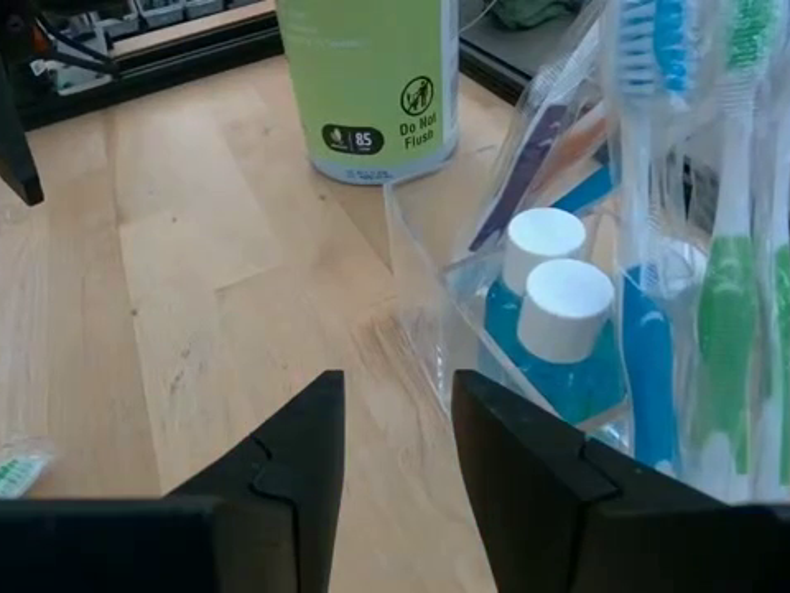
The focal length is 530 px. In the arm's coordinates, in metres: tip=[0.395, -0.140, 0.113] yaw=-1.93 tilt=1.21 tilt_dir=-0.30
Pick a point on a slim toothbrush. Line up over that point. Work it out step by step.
Slim toothbrush: pixel (726, 323)
Going straight down, the gripper lands at: (426, 591)
Offset right in the image ≈ 0.078 m
Offset up in the image ≈ 0.020 m
Image right, in the arm's axes = (cos(yaw), sin(yaw)) = (cos(-1.93), sin(-1.93)) = (-0.352, -0.936)
Image up, in the arm's axes = (-sin(yaw), cos(yaw)) = (0.936, -0.352)
Move = offset right × image right + offset up × image up = 0.078 × (-0.352, -0.936) + 0.020 × (0.936, -0.352) = (-0.009, -0.080) m
New position = tip + move = (0.395, -0.140) + (-0.009, -0.080) = (0.386, -0.220) m
Distance to move = √((-0.009)² + (-0.080)²) = 0.081 m
Lined up already (within 0.02 m)? 0.081 ≥ 0.02, so no
